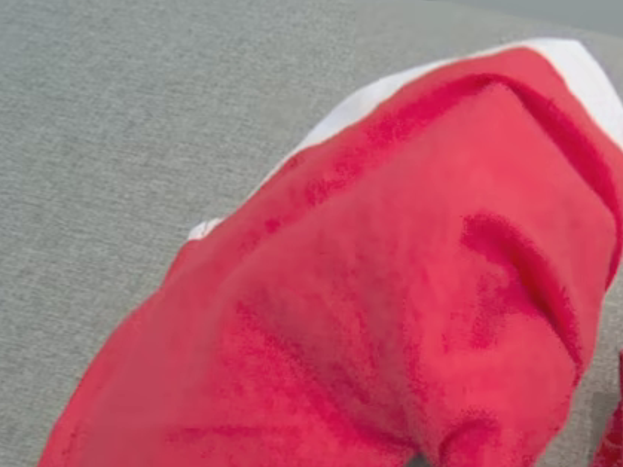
which is nearer, pixel (113, 168) or pixel (564, 122)
pixel (564, 122)
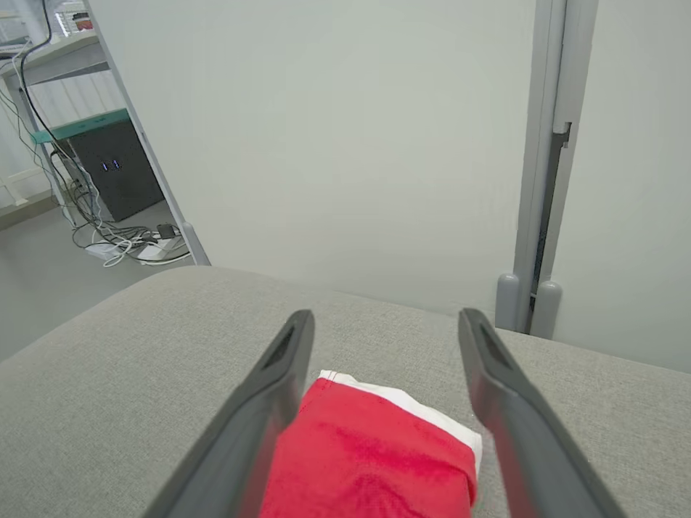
which is nearer, pixel (102, 487) or the garment at (379, 462)
garment at (379, 462)
